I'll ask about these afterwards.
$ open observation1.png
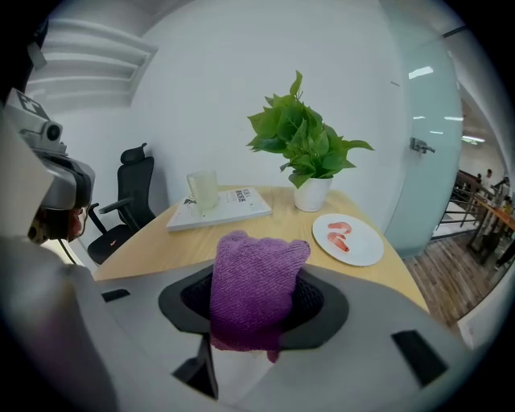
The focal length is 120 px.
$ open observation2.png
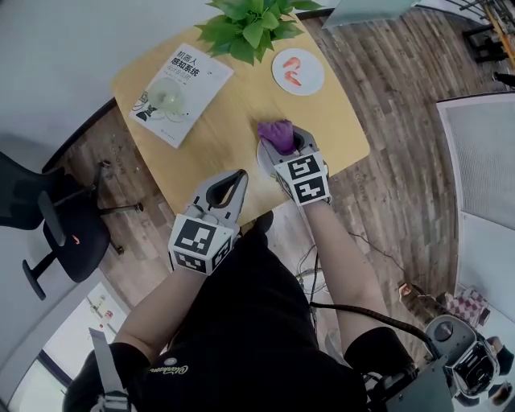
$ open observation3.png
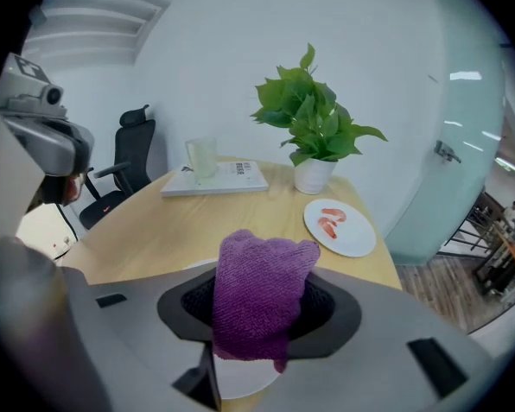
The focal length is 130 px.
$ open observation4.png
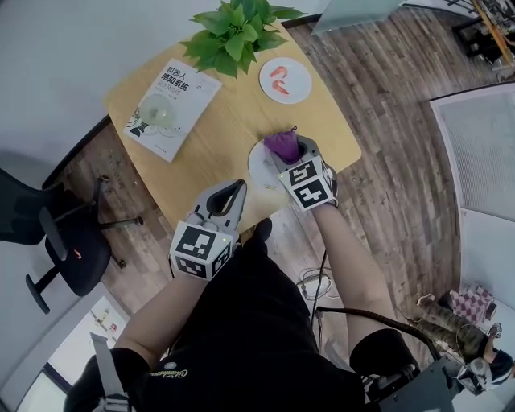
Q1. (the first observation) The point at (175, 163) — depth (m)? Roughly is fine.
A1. 0.93 m.

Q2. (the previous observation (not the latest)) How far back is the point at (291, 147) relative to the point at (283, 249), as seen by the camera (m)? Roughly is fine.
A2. 0.63 m.

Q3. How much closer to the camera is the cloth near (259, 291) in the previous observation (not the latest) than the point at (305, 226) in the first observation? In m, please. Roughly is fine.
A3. 0.19 m.

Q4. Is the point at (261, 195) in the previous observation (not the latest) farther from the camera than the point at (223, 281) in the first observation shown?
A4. Yes.

